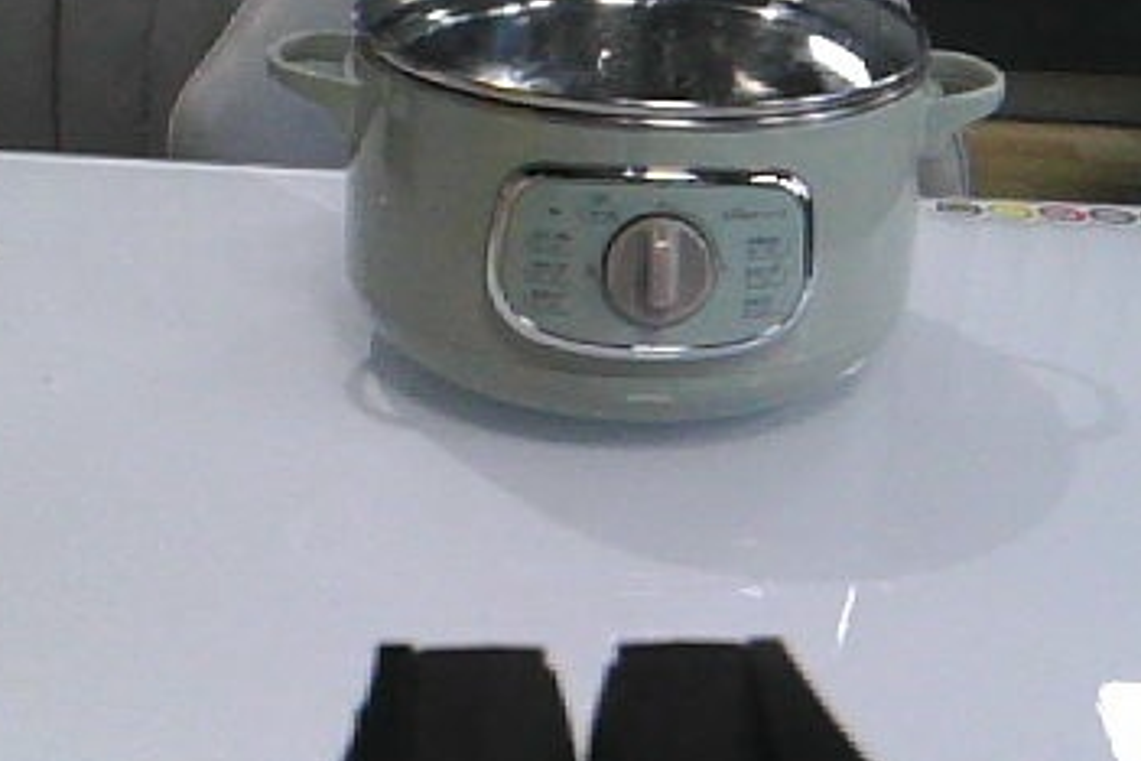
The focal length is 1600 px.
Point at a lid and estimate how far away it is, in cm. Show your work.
Position in the image: (788, 43)
Endpoints: (362, 35), (921, 35)
Apparent span = 921 − 362 = 559 px
True span ≈ 22.9 cm
Depth = focal length × true span / apparent span = 1600 × 22.9 / 559 = 65.5 cm
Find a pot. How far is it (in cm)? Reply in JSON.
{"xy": [635, 154], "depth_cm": 56.4}
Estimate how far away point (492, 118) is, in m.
0.57
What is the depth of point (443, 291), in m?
0.61
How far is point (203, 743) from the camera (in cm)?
46.8
